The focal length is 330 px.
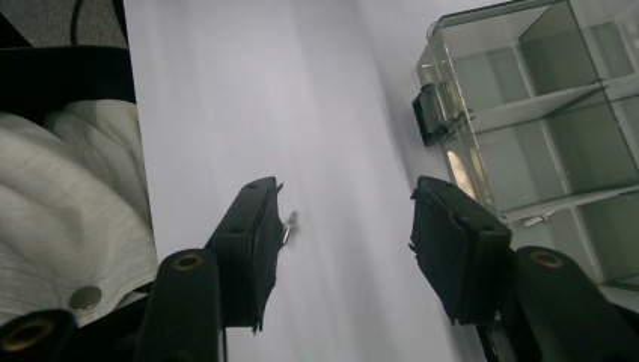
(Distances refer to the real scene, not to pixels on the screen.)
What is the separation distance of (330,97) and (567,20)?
12.1 cm

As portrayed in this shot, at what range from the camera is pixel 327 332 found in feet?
0.566

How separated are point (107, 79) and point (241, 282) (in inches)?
12.46

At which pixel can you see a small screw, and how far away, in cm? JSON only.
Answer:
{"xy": [291, 225], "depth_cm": 17.9}

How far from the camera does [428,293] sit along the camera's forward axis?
0.574 ft

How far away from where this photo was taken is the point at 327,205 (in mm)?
182

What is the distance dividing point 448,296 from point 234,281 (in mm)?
50

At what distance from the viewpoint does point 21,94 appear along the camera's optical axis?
0.300 meters

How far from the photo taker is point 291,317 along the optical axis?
0.570 ft

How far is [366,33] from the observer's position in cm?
19.7

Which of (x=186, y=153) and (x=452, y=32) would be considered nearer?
(x=452, y=32)

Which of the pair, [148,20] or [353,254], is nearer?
[353,254]

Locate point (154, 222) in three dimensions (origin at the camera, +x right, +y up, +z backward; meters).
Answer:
(-0.092, -0.023, -0.183)

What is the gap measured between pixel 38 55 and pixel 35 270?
21.7cm

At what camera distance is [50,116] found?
0.316m

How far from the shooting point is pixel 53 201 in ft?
0.678

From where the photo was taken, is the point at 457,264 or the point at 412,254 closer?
the point at 457,264

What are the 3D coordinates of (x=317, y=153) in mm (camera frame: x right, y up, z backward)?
(-1, 16, -186)
